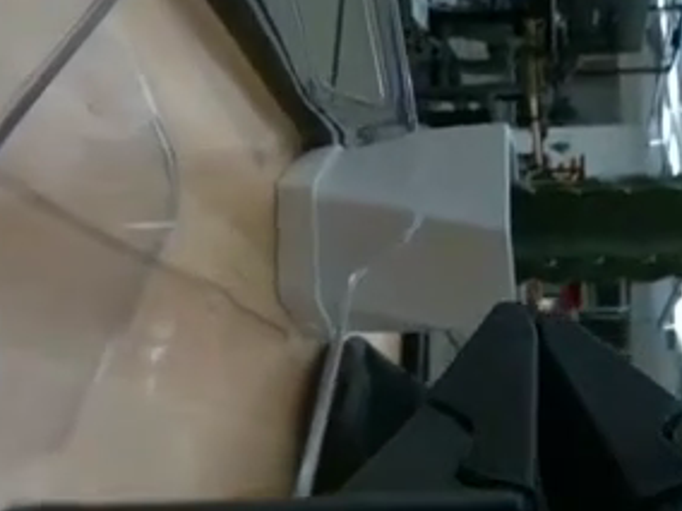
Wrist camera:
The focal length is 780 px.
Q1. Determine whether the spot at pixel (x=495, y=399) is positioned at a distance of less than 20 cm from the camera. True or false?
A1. true

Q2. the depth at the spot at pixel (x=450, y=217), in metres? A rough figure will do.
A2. 0.44 m

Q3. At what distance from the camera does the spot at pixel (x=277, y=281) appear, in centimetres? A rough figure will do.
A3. 48 cm

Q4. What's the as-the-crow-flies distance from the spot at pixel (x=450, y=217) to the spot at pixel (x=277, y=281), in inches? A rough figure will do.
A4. 4 in

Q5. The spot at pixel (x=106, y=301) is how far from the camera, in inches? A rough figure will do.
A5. 12 in

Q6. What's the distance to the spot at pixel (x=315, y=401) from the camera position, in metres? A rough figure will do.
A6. 0.55 m

